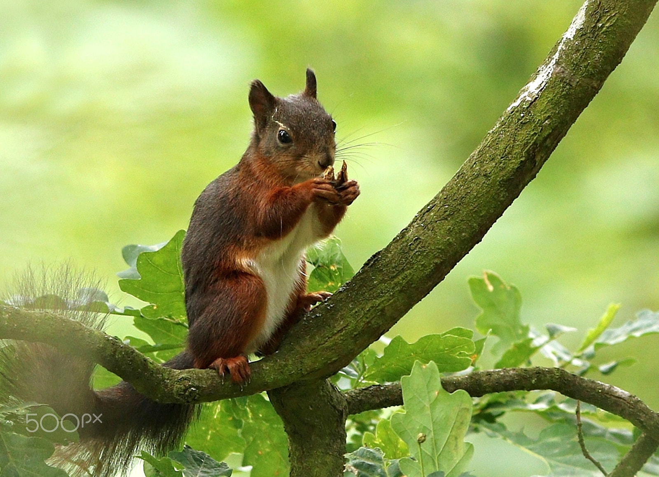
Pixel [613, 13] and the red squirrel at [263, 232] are 10 inches apart.
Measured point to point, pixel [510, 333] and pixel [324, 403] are 7 inches apart.
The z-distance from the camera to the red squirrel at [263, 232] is 28 inches.
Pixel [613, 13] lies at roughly 23 inches from the camera.
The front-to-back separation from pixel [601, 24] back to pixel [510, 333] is 6 inches.
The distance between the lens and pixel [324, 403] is 24 inches.
